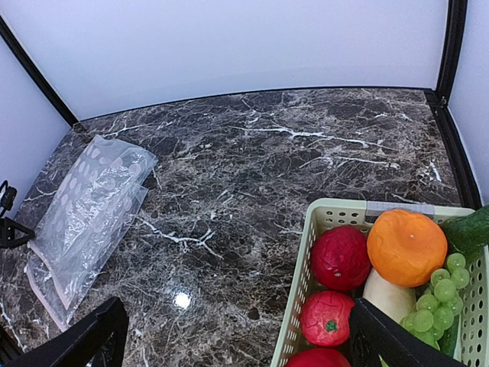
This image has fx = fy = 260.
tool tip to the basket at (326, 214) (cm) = 21.5
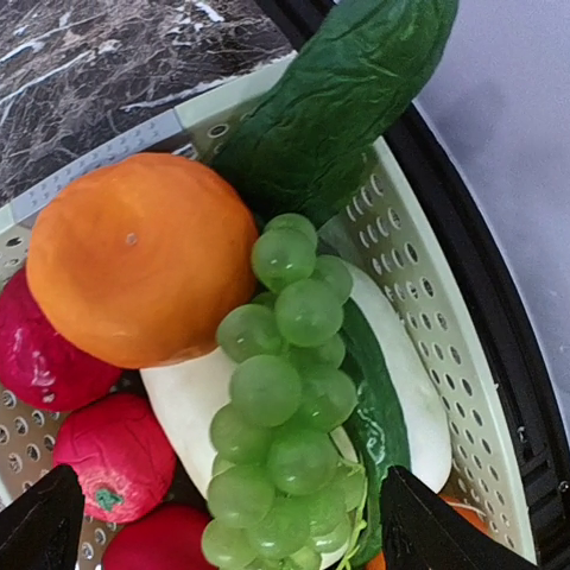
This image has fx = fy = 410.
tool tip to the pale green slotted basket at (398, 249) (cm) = 11.6
